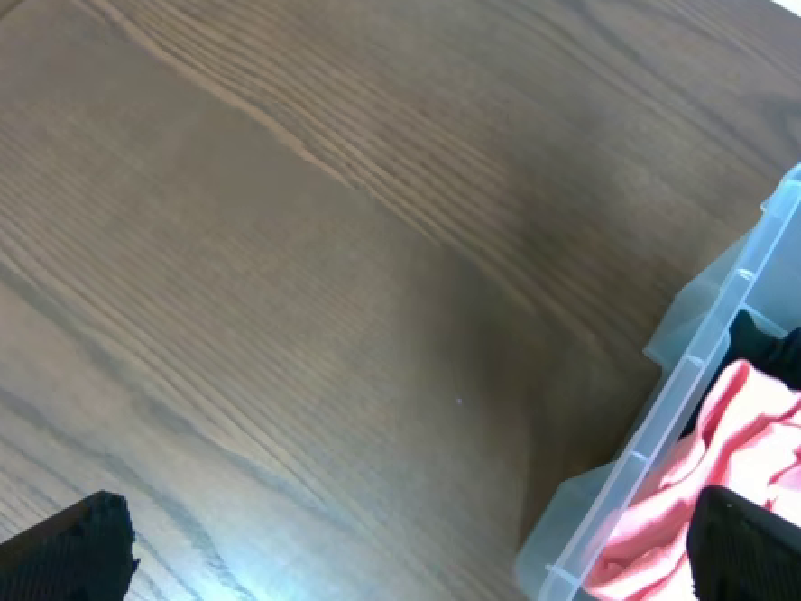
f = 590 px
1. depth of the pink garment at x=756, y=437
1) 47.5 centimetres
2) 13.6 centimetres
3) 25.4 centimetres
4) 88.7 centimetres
3)
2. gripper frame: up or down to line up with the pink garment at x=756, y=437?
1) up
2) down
2)
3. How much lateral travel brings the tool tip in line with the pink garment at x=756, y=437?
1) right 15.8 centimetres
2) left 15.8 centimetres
1)
